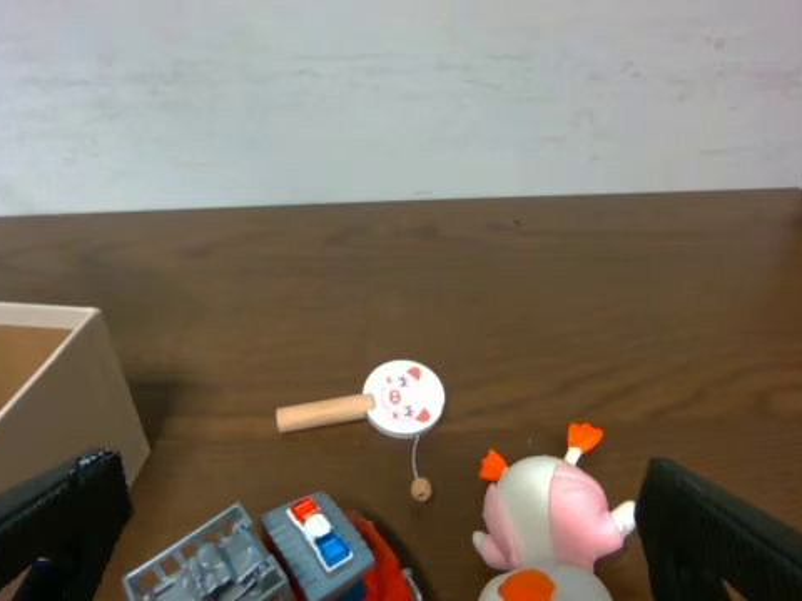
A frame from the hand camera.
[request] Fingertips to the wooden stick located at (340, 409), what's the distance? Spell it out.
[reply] twenty-three centimetres
